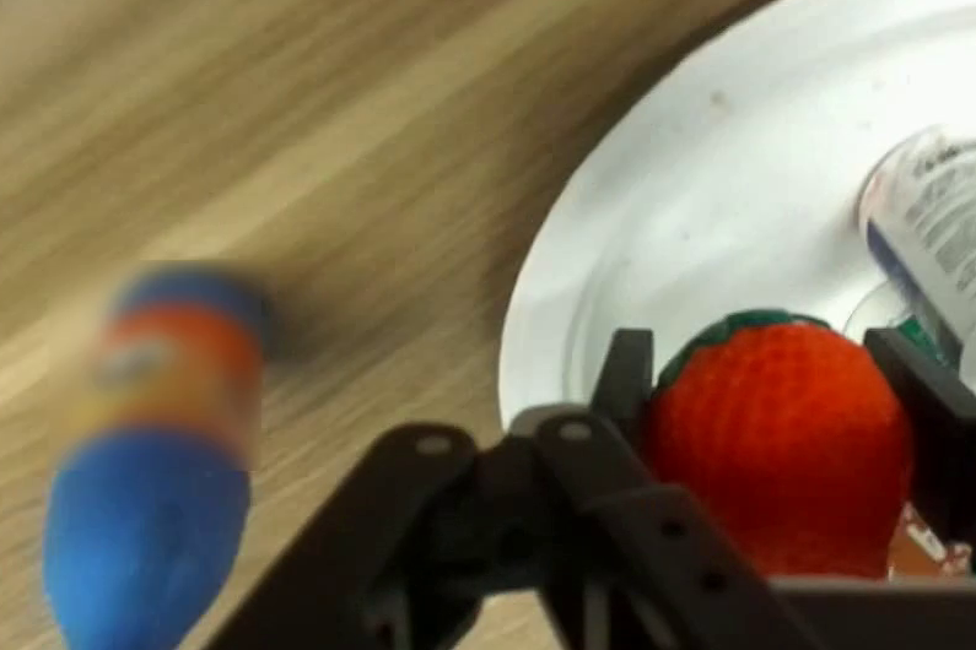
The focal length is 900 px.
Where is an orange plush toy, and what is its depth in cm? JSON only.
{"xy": [780, 437], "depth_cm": 14.3}
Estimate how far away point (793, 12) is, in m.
0.175
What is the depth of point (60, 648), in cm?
26.4
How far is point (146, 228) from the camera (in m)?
0.193
